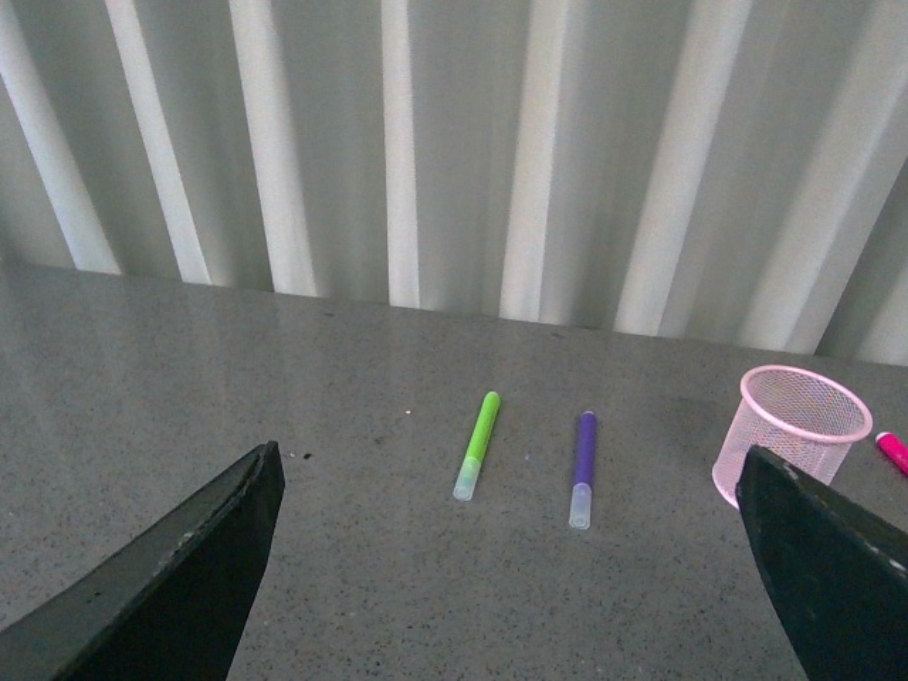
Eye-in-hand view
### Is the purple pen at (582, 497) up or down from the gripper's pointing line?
Down

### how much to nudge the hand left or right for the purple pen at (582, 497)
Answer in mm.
97 mm to the right

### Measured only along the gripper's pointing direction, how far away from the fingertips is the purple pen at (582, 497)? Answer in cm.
Approx. 26 cm

